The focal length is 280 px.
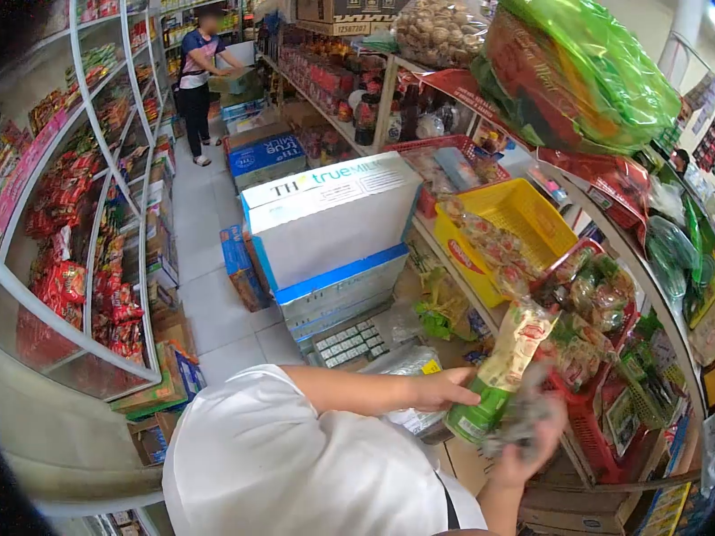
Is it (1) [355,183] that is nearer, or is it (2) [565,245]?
(1) [355,183]

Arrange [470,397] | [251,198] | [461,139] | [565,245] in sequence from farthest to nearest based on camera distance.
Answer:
1. [461,139]
2. [565,245]
3. [251,198]
4. [470,397]

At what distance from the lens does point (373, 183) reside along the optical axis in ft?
1.925

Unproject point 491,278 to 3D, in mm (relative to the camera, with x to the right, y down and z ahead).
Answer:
(288, 25, 542)

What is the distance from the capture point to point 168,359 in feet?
3.039

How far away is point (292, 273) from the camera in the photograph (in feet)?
2.188

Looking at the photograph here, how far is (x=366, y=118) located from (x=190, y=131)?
229.8 centimetres

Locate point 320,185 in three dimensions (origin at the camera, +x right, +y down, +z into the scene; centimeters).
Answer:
(-8.2, -17.6, 57.2)

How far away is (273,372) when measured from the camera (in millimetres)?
337

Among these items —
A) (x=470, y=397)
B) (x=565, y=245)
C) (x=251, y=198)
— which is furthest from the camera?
(x=565, y=245)

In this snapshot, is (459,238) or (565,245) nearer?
(459,238)

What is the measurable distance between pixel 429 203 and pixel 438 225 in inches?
2.72

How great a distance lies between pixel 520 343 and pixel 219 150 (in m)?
2.895

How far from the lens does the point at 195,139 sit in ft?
7.072

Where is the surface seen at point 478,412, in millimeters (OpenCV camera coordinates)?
(145, 181, 281)

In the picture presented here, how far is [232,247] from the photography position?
3.977ft

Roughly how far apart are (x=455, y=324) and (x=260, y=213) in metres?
0.673

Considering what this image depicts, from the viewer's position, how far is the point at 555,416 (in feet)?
0.660

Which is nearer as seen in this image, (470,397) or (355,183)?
(470,397)

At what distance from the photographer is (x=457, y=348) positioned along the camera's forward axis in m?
0.924

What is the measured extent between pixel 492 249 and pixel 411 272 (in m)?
0.548

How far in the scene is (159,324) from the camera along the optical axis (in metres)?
0.986

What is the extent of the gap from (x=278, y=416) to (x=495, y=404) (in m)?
0.245
